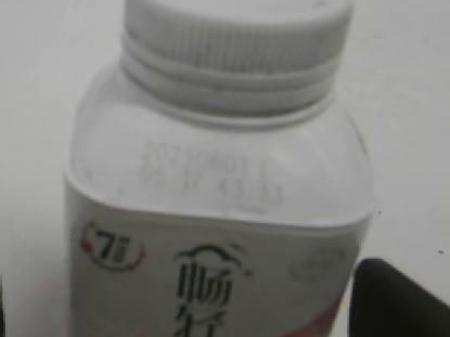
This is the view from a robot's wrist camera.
**Question:** In this picture, how far from the camera is the bottle @ column 194, row 262? [m] Digits only.
**Answer:** 0.089

**Question:** Where do I need to move, side to side and up and down, to be pointing at the bottle @ column 194, row 262? [m]
**Answer:** 0.002 to the right, 0.025 up

